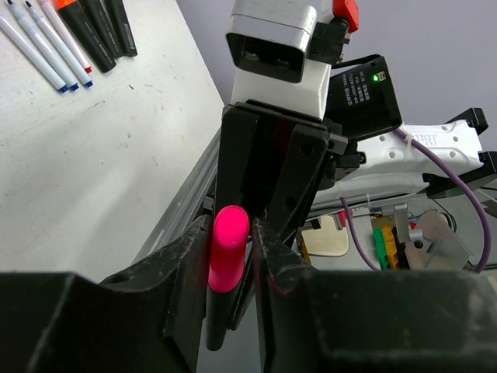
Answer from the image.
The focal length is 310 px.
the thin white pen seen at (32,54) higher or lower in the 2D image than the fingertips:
higher
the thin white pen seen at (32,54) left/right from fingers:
left by 189 mm
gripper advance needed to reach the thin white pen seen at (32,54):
188 mm
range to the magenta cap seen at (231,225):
130 mm
